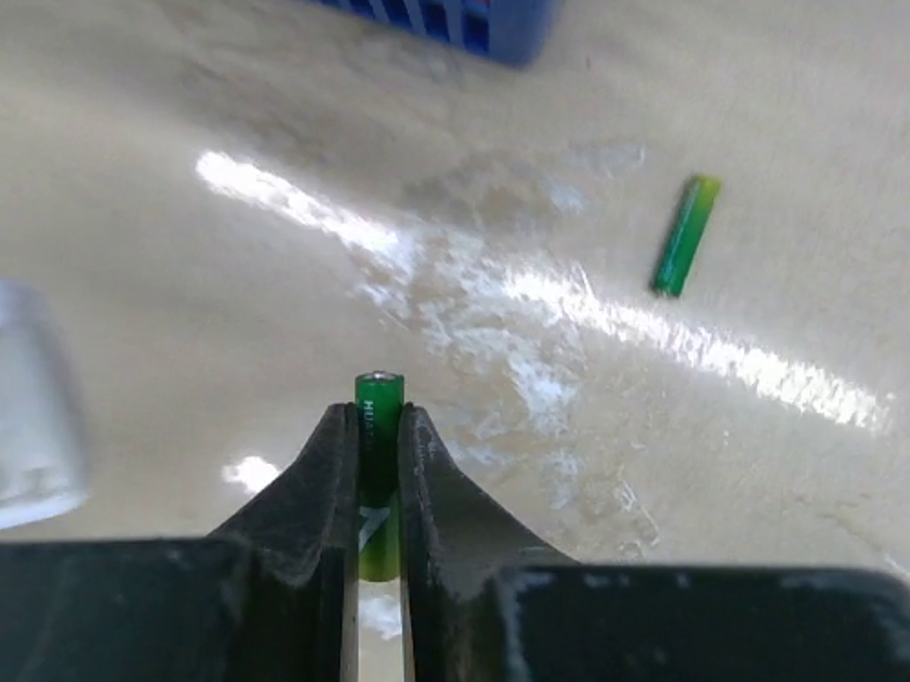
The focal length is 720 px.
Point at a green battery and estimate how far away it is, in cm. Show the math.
Location: (379, 390)
Endpoints: (379, 371), (379, 581)
Span in pixels = 581 - 371 = 210 px
Physical span: about 3.9 cm
Distance = focal length * physical span / span in pixels = 720 * 3.9 / 210 = 13.4 cm
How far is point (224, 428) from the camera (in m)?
0.280
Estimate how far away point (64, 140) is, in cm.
29.8
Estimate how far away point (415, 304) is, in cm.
27.0
